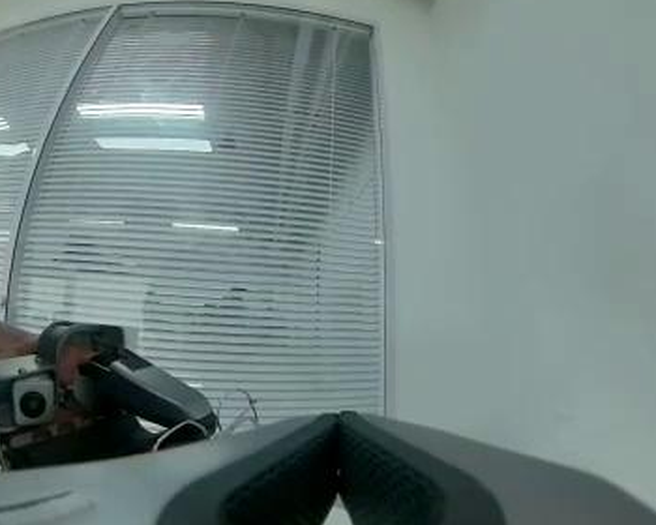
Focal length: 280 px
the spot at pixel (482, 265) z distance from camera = 65.3 cm
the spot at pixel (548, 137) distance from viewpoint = 48.0 cm
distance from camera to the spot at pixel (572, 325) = 42.7 cm
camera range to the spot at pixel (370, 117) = 82.1 cm
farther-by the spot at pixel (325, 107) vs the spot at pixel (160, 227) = 17.1 cm
